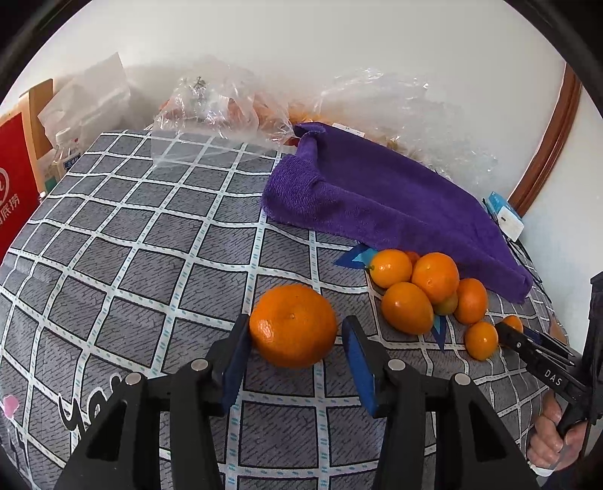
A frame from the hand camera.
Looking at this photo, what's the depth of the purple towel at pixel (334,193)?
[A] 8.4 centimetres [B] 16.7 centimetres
[B] 16.7 centimetres
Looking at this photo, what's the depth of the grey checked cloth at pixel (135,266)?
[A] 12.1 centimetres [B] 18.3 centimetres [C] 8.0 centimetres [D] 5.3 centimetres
[A] 12.1 centimetres
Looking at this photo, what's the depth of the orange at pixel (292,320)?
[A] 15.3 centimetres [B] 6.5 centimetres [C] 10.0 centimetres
[C] 10.0 centimetres
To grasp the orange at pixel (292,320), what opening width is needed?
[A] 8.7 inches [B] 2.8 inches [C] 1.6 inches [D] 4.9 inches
[C] 1.6 inches
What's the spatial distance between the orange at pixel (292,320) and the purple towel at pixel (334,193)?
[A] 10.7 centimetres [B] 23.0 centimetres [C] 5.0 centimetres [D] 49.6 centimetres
[A] 10.7 centimetres
